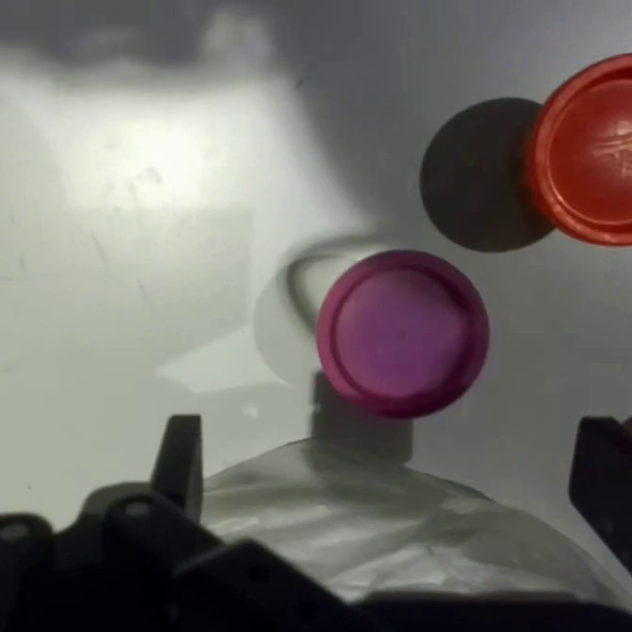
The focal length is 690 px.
To be in the horizontal centre of the wrist-camera image, the red-lidded cup near (630,151) would need to be nudged to the left.
Along the image's vertical axis, the red-lidded cup near (630,151) is displaced from the pink-lidded cup near (402,336) in this direction: up.
Moving the pink-lidded cup near (402,336) over to the red-lidded cup near (630,151) requires a horizontal shift in the frame to the right.
